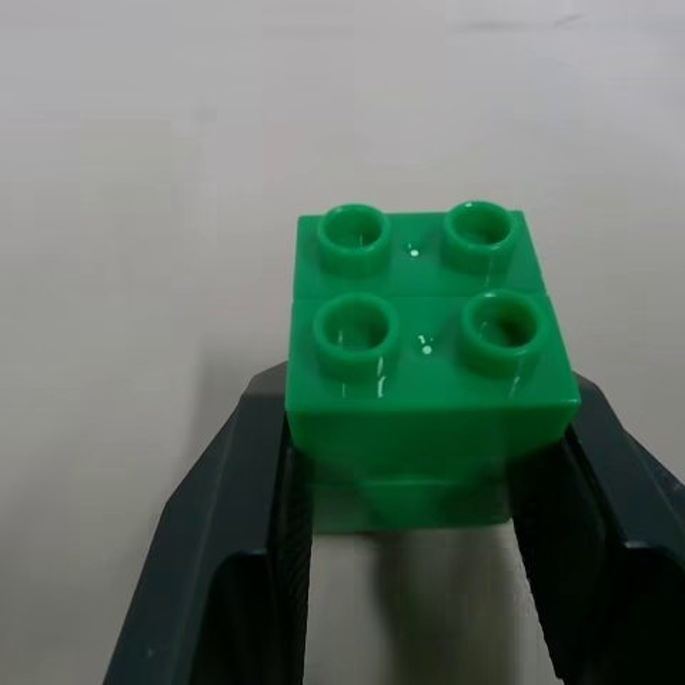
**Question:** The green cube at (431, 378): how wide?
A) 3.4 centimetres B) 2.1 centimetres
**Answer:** A)

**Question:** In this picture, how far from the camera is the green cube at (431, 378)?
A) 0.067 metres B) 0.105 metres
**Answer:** A)

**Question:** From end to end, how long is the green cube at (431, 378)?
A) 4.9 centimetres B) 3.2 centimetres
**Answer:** A)

